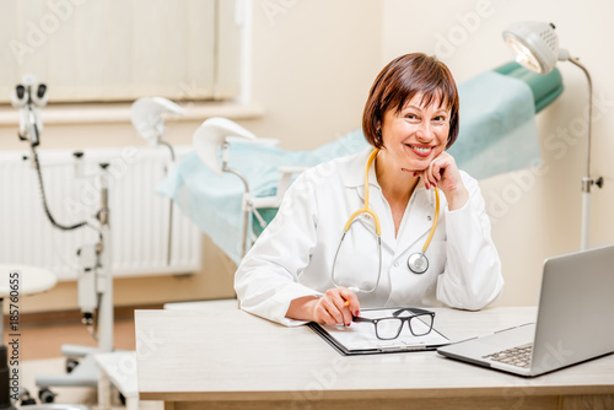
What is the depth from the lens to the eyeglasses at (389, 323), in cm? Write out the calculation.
Edges: (352, 321), (435, 315)
Physical span across the view ≈ 14.4 cm
Apparent span = √((435 - 352)² + (321 - 315)²) = 83 px
Focal length ≈ 1350 px
Depth = focal length × physical span / apparent span = 1350 × 14.4 / 83 = 234.2 cm
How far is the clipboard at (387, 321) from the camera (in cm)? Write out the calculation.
Edges: (307, 325), (434, 318)
Physical span across the view ≈ 21.6 cm
Apparent span = √((434 - 307)² + (325 - 318)²) = 127 px
Depth = focal length × physical span / apparent span = 1350 × 21.6 / 127 = 229.6 cm
